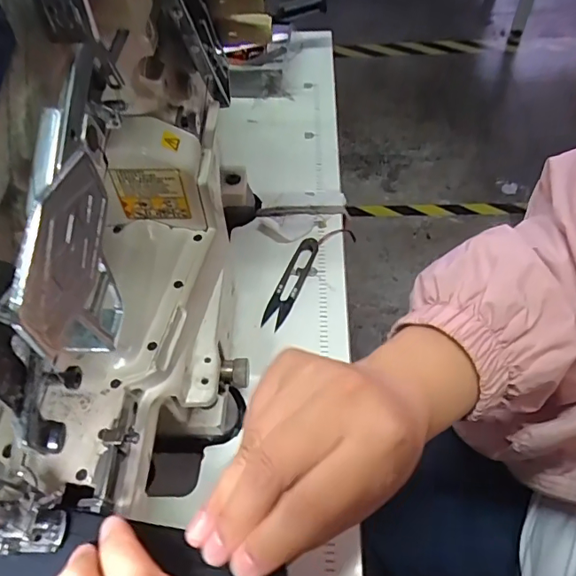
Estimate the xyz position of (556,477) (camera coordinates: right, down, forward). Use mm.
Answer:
(189, 133, 349)

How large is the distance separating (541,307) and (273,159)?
0.392 metres

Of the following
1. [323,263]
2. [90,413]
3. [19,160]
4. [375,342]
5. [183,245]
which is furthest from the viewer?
[375,342]

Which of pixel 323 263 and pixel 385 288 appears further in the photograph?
pixel 385 288

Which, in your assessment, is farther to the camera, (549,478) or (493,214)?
(493,214)

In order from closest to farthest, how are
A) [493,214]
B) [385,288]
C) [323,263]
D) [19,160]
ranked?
[19,160] < [323,263] < [385,288] < [493,214]

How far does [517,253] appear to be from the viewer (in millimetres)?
308

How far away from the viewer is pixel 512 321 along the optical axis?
0.293m

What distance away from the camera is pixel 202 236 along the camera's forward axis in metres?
0.337

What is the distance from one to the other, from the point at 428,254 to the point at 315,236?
1202 millimetres

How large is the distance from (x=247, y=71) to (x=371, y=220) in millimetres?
1201

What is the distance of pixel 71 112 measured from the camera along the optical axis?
16.1 cm

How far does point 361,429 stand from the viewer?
20.0 centimetres

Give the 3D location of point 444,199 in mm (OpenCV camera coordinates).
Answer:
(586, -330, 1856)

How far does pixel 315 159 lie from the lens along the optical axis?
607mm

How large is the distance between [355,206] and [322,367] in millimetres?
1673

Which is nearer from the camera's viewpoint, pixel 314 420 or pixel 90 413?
pixel 314 420

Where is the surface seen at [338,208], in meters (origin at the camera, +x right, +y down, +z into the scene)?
(0.054, -0.083, 0.521)

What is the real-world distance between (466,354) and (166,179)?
0.670 feet

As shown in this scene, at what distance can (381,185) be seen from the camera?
75.99 inches

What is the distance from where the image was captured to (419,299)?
32.8 cm

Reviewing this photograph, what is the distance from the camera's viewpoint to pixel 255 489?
20.3 centimetres

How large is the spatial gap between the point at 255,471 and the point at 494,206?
70.96 inches
